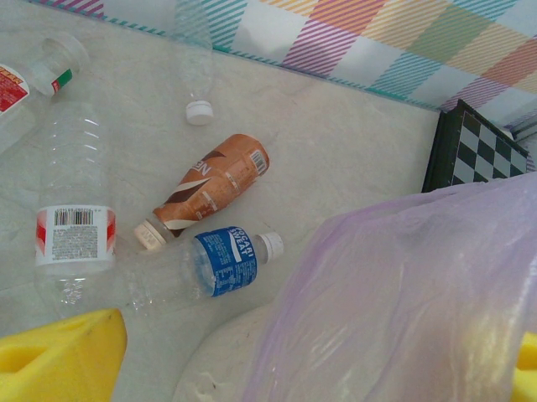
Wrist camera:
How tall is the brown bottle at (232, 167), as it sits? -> Around 2.5 inches
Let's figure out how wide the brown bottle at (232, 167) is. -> Around 2.0 inches
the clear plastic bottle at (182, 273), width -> Around 2.4 inches
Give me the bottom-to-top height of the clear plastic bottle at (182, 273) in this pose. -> Around 2.5 inches
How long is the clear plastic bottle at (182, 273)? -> Around 6.4 inches
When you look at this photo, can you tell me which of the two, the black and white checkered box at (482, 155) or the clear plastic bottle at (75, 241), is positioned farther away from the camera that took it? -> The black and white checkered box
